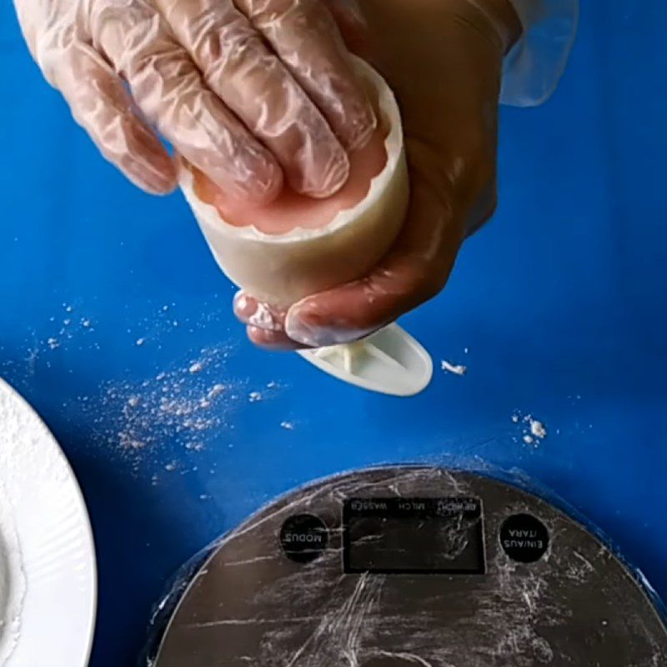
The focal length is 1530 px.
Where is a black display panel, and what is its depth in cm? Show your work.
Position in the image: (414, 535)
Edge pixels: (344, 534), (483, 537)
Apparent span = √((483 − 344)² + (537 − 534)²) = 139 px
True span ≈ 5.2 cm
Distance = focal length × true span / apparent span = 1530 × 5.2 / 139 = 57.2 cm
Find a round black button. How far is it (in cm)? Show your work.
Position in the image: (303, 538)
Edge pixels: (288, 557), (320, 519)
Apparent span = √((320 − 288)² + (557 − 519)²) = 50 px
True span ≈ 1.9 cm
Distance = focal length × true span / apparent span = 1530 × 1.9 / 50 = 58.1 cm
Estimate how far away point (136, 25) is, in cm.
50.3
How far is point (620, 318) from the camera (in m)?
0.64
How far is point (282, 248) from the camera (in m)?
0.48
